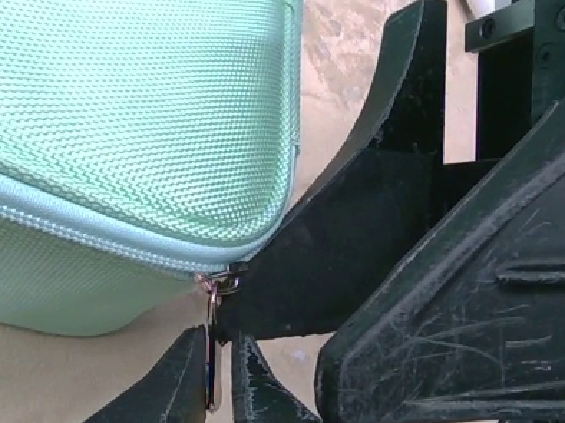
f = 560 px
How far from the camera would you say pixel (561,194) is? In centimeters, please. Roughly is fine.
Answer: It's 10 centimeters away.
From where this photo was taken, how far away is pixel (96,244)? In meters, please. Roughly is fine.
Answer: Looks like 0.12 meters.
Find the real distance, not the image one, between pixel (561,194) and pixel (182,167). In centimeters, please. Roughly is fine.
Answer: Around 8 centimeters.
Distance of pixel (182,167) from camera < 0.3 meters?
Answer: yes
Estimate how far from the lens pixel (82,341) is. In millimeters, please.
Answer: Around 192 millimeters.
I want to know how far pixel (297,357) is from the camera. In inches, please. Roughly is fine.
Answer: Maybe 10 inches.
